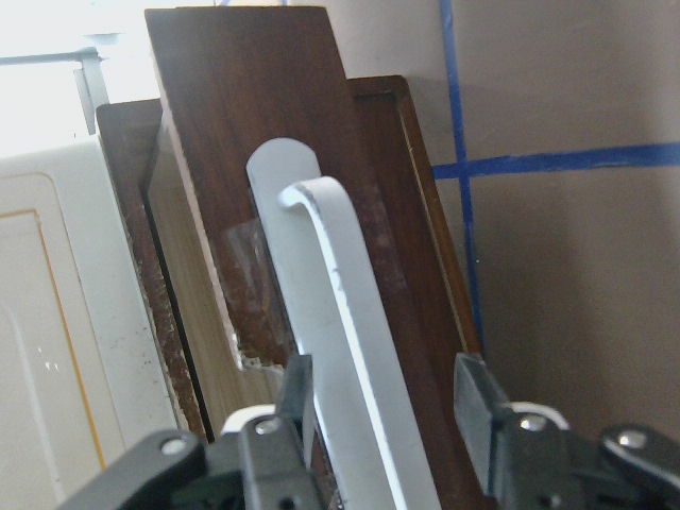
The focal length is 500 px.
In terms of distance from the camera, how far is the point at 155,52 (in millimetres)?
184

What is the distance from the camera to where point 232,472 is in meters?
0.10

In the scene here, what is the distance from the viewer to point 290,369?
0.14m

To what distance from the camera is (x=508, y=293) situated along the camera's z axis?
0.32 meters

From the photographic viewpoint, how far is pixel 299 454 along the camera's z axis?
0.303 ft

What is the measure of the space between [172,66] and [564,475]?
0.18 m

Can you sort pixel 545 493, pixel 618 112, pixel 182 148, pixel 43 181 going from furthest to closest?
pixel 43 181
pixel 618 112
pixel 182 148
pixel 545 493

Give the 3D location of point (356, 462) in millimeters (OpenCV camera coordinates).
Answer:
(3, 78, 185)

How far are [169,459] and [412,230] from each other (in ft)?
0.87

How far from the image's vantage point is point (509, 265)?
313mm

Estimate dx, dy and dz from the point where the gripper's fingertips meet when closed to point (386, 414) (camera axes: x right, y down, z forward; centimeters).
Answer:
(0.1, 1.5, 0.5)

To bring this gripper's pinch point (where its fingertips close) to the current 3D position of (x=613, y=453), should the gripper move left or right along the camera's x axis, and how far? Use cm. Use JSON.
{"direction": "right", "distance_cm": 4.2}

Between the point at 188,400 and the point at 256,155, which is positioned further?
the point at 188,400

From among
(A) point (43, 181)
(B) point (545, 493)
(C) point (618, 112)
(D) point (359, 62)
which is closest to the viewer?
(B) point (545, 493)

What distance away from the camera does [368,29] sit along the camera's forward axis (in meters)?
0.38

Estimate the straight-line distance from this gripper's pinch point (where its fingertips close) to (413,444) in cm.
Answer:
2.9

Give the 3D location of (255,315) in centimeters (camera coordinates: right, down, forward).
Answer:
(-3.5, 2.3, 18.6)

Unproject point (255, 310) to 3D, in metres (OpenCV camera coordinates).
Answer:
(-0.035, 0.022, 0.186)

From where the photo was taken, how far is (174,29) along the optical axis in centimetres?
18.8

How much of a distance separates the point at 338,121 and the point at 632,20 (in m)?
0.13

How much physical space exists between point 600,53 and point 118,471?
24.6cm

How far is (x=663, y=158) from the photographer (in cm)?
21.5

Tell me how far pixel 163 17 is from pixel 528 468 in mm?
190

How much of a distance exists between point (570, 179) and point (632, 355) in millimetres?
96

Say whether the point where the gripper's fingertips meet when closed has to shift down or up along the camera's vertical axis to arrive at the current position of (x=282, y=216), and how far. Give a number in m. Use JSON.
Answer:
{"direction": "up", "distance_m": 0.053}

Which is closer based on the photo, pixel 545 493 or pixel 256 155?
pixel 545 493
